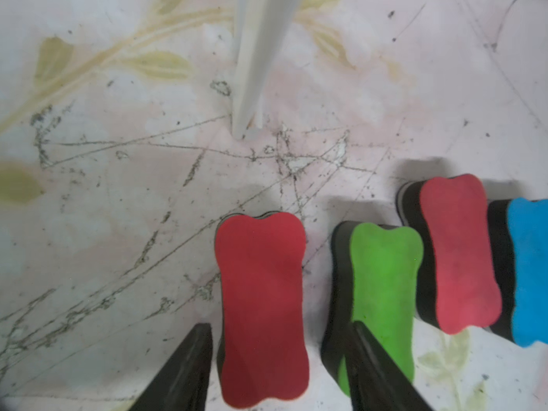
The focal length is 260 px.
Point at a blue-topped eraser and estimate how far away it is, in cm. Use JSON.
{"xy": [536, 222], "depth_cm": 13.8}
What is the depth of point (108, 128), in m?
0.12
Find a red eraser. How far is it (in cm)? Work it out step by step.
Position in the image: (264, 369)
Edges: (223, 311), (301, 308)
Size in the image = √((301 − 223)² + (311 − 308)²) = 78 px
Actual size ≈ 3.2 cm
Depth = focal length × actual size / size in the image = 260 × 3.2 / 78 = 10.7 cm
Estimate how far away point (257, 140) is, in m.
0.13
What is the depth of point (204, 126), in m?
0.12
